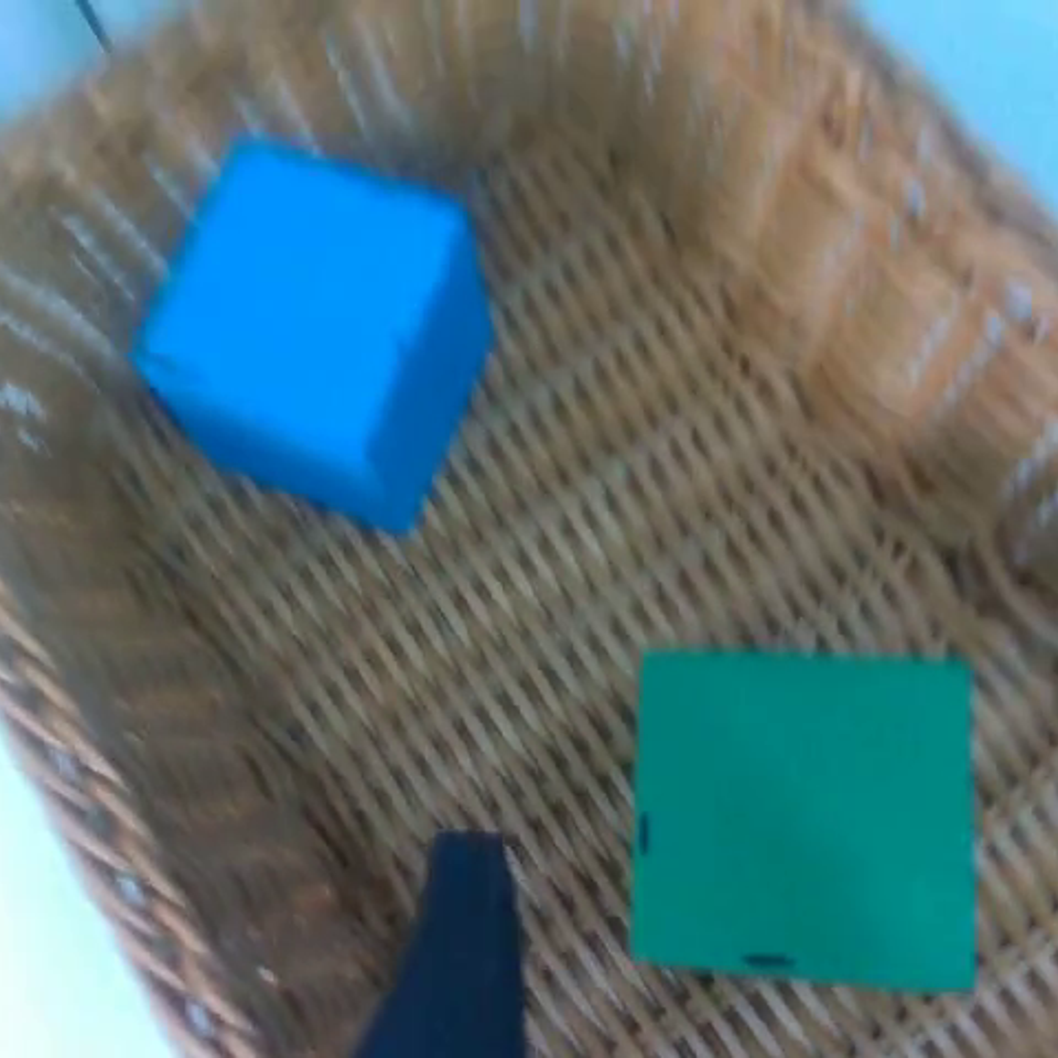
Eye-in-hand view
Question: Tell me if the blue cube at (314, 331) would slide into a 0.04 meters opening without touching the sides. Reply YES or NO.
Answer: NO.

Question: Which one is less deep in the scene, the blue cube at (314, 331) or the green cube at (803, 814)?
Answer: The green cube.

